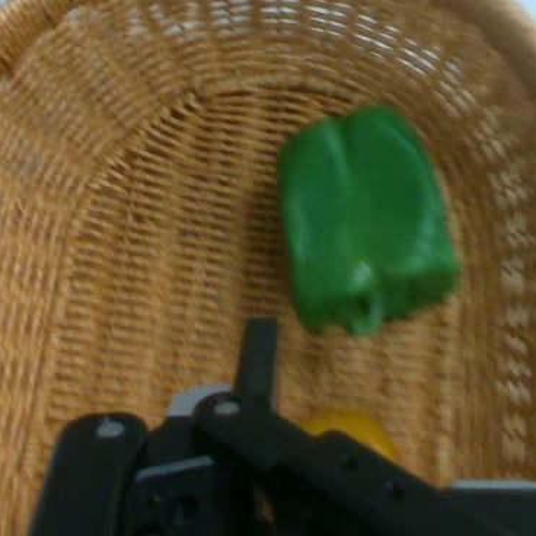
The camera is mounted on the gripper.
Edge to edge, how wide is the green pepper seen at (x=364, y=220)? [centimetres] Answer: Approx. 5.9cm
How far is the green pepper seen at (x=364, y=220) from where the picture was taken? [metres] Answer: Approx. 0.317m
